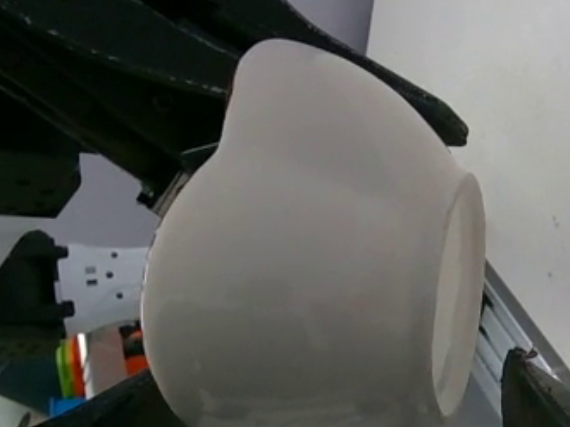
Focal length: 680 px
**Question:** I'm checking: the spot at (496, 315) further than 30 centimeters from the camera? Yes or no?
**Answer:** Yes

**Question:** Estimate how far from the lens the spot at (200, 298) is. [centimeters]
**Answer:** Roughly 10.4 centimeters.

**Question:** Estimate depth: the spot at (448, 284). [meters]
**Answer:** About 0.118 meters from the camera.

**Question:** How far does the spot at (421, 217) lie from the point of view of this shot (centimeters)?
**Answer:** Around 11.5 centimeters.

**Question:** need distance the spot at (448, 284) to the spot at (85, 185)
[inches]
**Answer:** Somewhere around 30.4 inches.

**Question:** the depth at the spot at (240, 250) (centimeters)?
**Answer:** About 10.5 centimeters from the camera.

